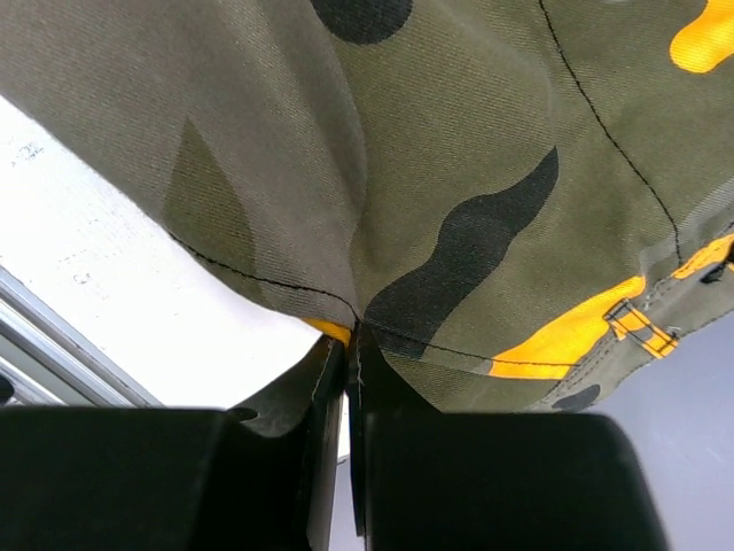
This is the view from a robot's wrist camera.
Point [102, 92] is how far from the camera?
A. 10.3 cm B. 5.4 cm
A
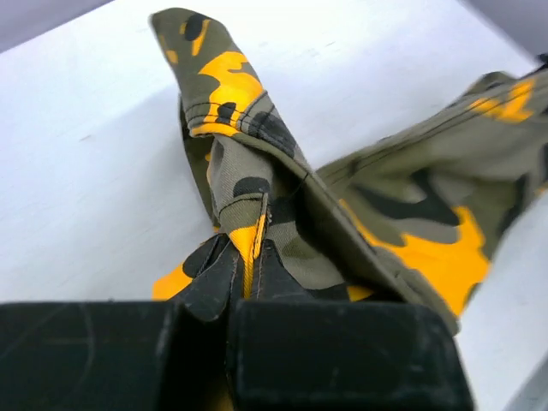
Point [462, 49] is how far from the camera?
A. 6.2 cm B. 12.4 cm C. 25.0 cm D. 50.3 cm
D
